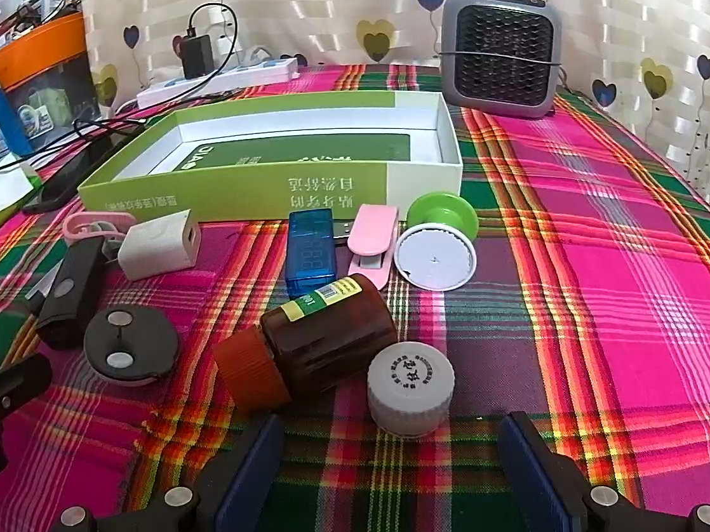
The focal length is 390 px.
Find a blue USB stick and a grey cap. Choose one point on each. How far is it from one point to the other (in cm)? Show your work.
Blue USB stick: pixel (312, 251), depth ≈ 16.5 cm
Grey cap: pixel (410, 385), depth ≈ 11.5 cm
Offset across the image ≈ 6.3 cm
Depth offset = 16.5 - 11.5 = 5.0 cm
Total distance = √(offset across the image² + depth offset²) = √(6.3² + 5.0²) = 8.0 cm
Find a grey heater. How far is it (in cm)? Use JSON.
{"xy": [502, 54], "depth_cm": 29.4}
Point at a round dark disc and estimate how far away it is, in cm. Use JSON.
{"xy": [131, 343], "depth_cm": 12.6}
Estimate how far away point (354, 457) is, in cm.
11.6
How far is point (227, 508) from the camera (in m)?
0.070
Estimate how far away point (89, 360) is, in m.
0.112
